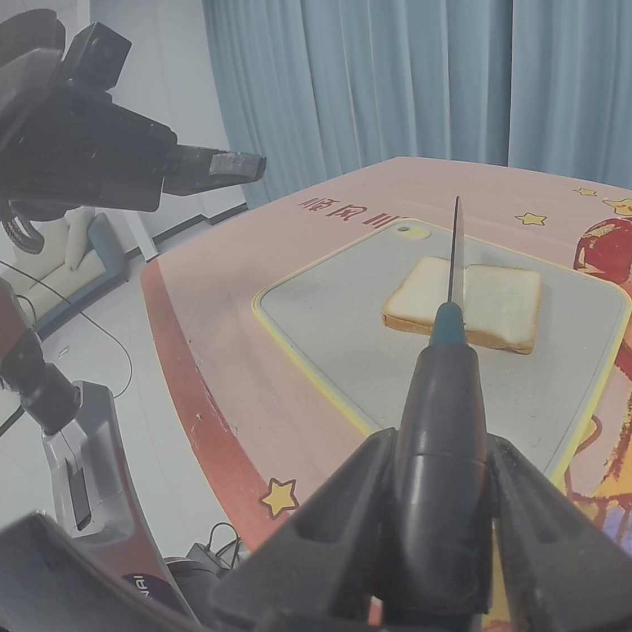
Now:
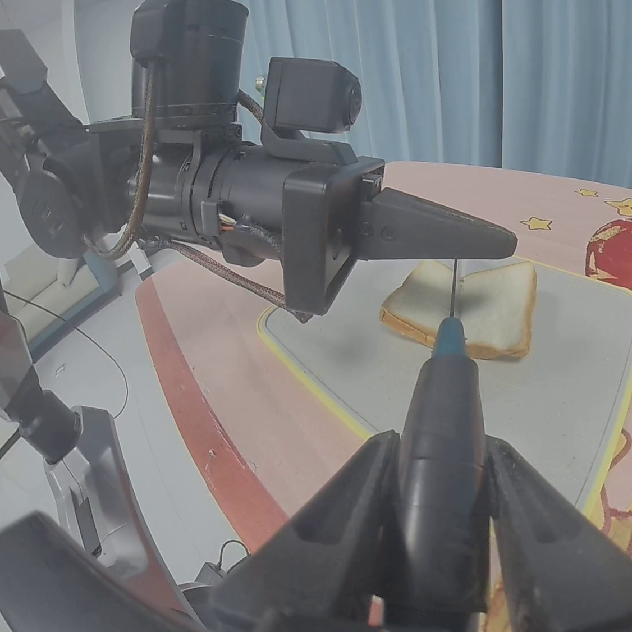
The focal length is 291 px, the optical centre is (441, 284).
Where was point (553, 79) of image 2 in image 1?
[560, 81]
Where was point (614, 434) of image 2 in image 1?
[584, 420]
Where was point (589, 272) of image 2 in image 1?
[577, 266]
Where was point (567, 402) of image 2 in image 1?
[539, 386]
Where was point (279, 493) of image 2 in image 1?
[257, 457]
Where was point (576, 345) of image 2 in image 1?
[554, 333]
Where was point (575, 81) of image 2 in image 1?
[583, 83]
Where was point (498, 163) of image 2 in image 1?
[504, 161]
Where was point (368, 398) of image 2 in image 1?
[348, 372]
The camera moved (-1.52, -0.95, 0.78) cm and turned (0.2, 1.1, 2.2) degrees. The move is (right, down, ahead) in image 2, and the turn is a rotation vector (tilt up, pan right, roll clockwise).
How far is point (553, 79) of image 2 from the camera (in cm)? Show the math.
Same point in image 1: (560, 81)
Lens distortion: too large to triangulate
Estimated depth ≈ 75.8 cm
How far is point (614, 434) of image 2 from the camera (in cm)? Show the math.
Same point in image 1: (584, 420)
Lens distortion: too large to triangulate
Estimated depth ≈ 12.4 cm
